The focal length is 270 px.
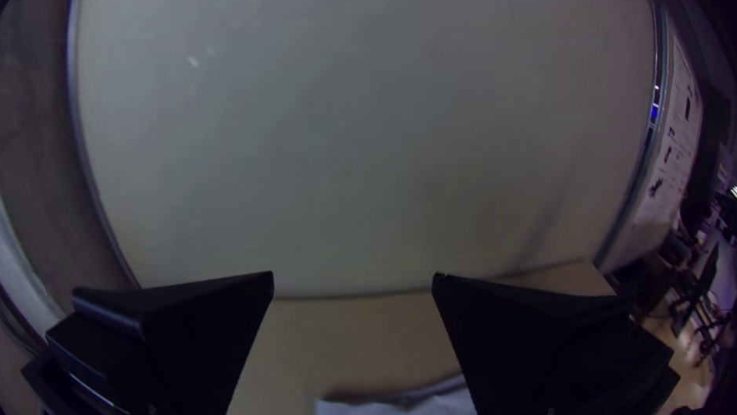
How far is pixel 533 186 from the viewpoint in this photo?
20.80 inches

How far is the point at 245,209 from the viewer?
435 millimetres

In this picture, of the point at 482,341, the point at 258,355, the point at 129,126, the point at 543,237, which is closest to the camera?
the point at 482,341

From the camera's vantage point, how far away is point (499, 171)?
0.494m

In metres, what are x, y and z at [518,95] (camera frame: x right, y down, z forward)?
(0.287, -0.210, 0.422)

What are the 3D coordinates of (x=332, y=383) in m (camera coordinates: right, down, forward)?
(-0.056, 0.300, 0.387)

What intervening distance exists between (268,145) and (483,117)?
369 millimetres

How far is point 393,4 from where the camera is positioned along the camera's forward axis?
12.55 inches

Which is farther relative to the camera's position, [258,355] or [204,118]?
[258,355]

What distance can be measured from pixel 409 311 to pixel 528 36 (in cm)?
61.8

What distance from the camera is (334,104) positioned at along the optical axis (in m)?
0.382

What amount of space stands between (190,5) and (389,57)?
324mm

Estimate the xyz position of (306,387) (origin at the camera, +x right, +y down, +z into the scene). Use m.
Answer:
(-0.100, 0.303, 0.372)

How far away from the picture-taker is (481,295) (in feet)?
0.237

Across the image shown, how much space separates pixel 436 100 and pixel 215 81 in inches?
13.65

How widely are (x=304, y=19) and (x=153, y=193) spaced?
39.3 cm

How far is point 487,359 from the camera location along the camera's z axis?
0.066 metres

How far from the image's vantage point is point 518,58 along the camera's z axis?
38.6 cm

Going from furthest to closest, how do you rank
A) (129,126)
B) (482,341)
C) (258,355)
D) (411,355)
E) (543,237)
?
(543,237)
(411,355)
(258,355)
(129,126)
(482,341)

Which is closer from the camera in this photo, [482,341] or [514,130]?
[482,341]

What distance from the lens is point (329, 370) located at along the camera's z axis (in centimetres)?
40.7

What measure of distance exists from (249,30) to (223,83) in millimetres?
89
